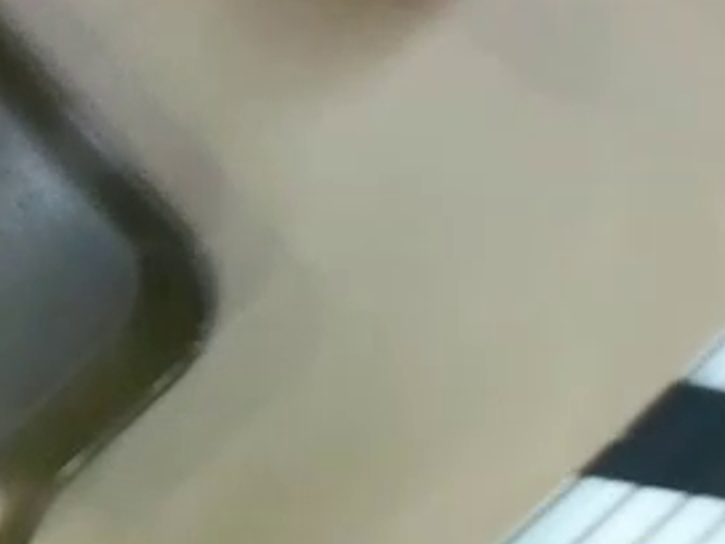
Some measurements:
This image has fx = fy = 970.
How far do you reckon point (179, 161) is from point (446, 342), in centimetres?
10.3
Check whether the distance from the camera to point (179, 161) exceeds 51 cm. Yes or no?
No.
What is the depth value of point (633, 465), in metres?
0.490
